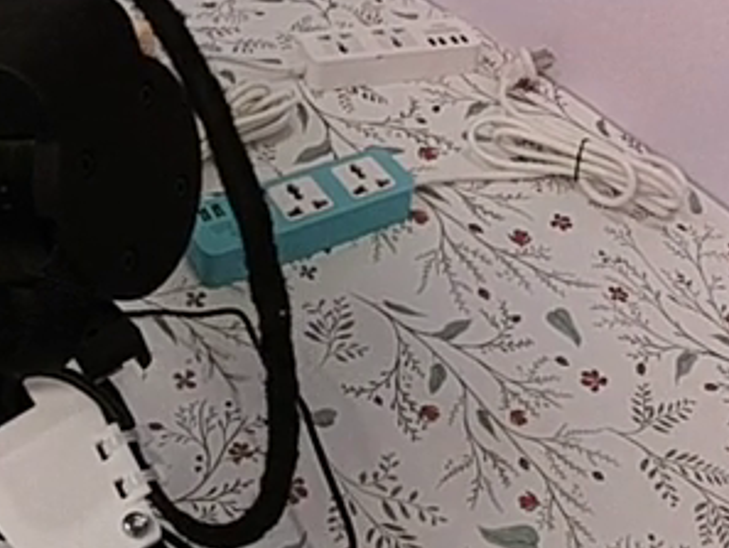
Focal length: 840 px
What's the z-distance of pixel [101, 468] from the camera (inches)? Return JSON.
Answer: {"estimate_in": 8.7}
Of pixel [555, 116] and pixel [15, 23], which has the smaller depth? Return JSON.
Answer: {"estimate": "pixel [15, 23]"}
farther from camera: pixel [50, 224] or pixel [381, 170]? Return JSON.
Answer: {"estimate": "pixel [381, 170]"}
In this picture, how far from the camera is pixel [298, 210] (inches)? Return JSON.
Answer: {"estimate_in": 21.3}
